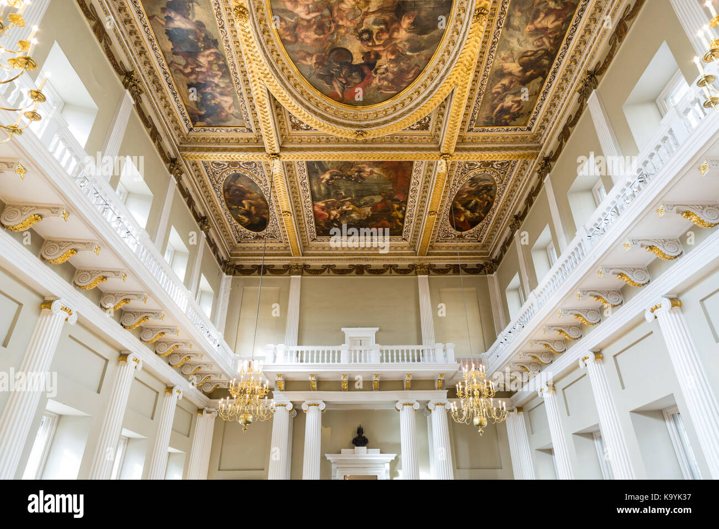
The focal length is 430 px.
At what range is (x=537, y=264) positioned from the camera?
1222 centimetres

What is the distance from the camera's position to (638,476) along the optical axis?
25.6 ft

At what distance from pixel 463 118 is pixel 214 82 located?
6.04m

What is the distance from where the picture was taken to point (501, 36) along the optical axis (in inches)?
358

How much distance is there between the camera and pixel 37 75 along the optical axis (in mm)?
6340

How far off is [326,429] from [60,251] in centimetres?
967

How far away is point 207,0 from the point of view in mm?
8359

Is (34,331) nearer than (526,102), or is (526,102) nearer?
(34,331)

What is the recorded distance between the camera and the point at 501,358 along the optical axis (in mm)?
12266

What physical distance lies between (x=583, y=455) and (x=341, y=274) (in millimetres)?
9370

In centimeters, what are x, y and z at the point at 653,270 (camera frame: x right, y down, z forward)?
(505, 11, 746)

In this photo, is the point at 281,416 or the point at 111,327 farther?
the point at 281,416

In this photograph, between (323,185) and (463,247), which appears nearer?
(323,185)

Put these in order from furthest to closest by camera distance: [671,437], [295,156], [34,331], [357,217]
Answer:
[357,217], [295,156], [671,437], [34,331]

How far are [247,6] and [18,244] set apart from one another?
5.87 metres

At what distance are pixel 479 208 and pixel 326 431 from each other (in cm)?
876

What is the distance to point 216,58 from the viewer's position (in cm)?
942

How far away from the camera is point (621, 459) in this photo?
26.6ft

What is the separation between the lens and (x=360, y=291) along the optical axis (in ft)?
51.9

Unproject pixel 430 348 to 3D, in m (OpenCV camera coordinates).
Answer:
(2.27, 2.71, 13.97)

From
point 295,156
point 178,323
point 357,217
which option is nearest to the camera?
point 178,323

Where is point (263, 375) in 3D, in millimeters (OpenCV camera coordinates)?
(-2861, 3322, 12945)

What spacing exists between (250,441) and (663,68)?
44.0 feet
